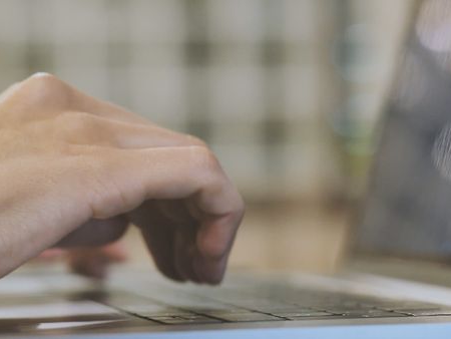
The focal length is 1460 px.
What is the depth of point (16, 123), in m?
0.40
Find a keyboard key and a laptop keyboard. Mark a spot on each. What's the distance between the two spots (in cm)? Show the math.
Keyboard key: pixel (244, 316), depth: about 36.9 cm
Laptop keyboard: pixel (266, 304), depth: about 41.2 cm
Difference in the image plane: about 0.6 cm
Depth difference = 41.2 - 36.9 = 4.3 cm
Straight-line distance = sqrt(difference in the image plane^2 + depth difference^2) = sqrt(0.6^2 + 4.3^2) = 4.3 cm
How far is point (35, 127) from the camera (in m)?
0.40
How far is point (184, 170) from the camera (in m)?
0.40
